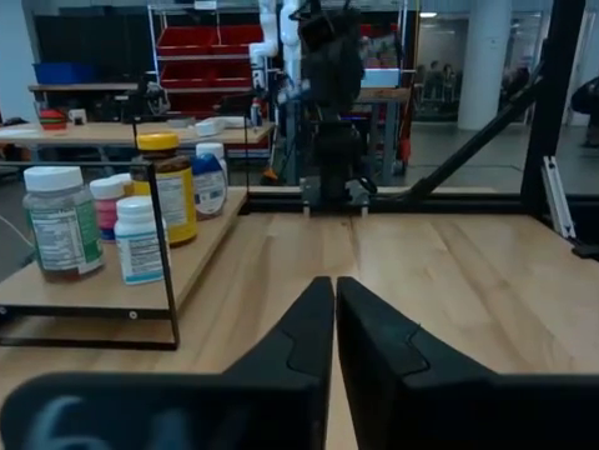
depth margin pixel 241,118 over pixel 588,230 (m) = 1.734
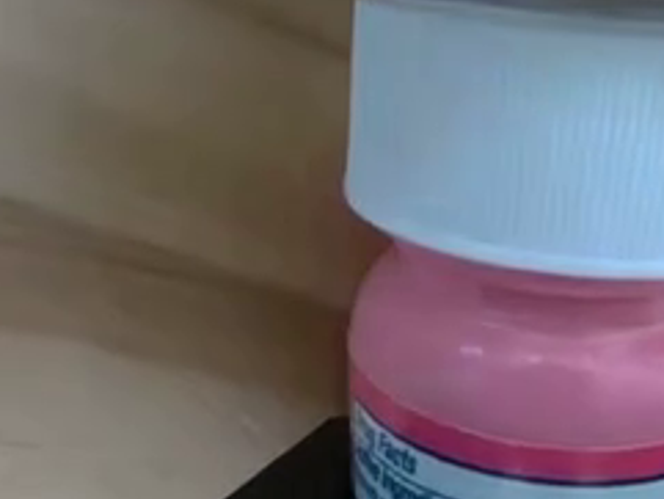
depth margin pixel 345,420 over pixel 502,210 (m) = 0.039
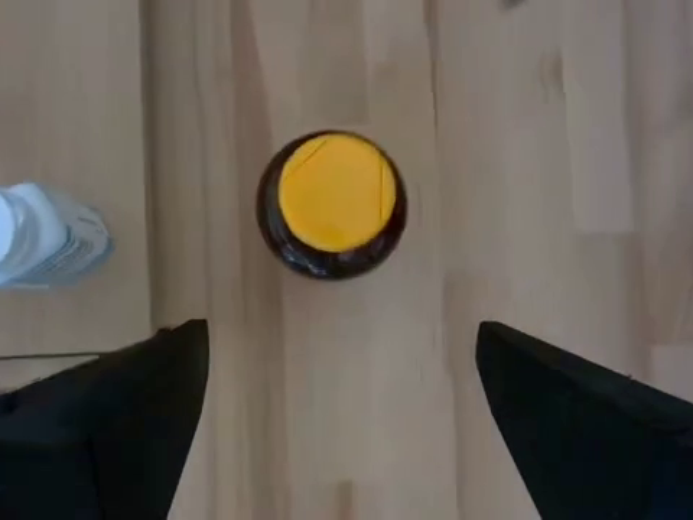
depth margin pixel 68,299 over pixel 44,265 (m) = 0.047
